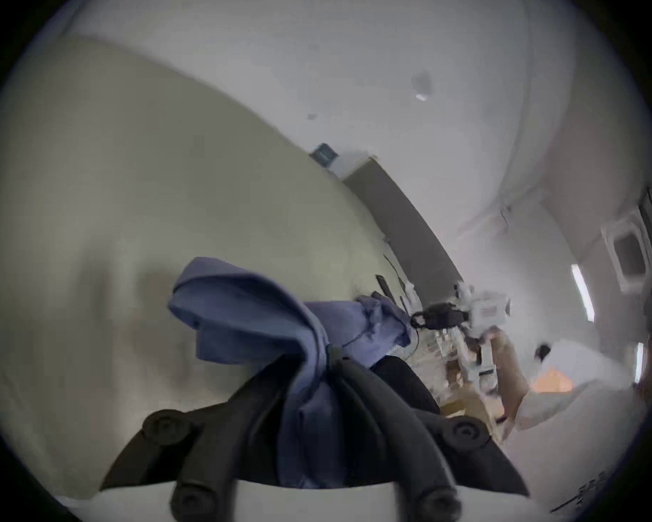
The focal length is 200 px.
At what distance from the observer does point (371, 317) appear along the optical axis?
440mm

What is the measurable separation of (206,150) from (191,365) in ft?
1.290

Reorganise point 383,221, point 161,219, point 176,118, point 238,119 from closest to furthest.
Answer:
point 161,219, point 176,118, point 238,119, point 383,221

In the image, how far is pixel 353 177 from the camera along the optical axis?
1.450 meters

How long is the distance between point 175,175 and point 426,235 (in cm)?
119.8

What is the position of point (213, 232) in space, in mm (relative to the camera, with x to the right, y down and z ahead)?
(-160, -41, 258)

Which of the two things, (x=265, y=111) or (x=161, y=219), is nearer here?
(x=161, y=219)

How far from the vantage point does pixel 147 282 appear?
150mm

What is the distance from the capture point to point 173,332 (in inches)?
5.98

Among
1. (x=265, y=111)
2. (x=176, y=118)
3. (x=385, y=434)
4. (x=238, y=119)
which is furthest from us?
(x=265, y=111)

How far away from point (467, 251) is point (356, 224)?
3561mm

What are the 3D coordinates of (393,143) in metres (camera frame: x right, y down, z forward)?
(0.552, -0.948, 1.412)

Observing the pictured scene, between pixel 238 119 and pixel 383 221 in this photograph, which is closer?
pixel 238 119

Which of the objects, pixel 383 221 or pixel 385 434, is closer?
pixel 385 434

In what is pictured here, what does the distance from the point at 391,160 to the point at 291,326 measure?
6.014ft

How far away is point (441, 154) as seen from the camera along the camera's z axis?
168.1 centimetres

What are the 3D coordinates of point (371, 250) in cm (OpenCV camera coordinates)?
(20.4, -4.5, 90.3)

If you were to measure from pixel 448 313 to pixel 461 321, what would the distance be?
3.4 cm

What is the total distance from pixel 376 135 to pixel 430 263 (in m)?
0.997

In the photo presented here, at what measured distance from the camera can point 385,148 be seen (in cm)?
144.1

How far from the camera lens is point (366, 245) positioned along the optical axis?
0.892 metres

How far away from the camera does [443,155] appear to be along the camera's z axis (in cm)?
170.0

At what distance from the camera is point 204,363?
0.523 ft
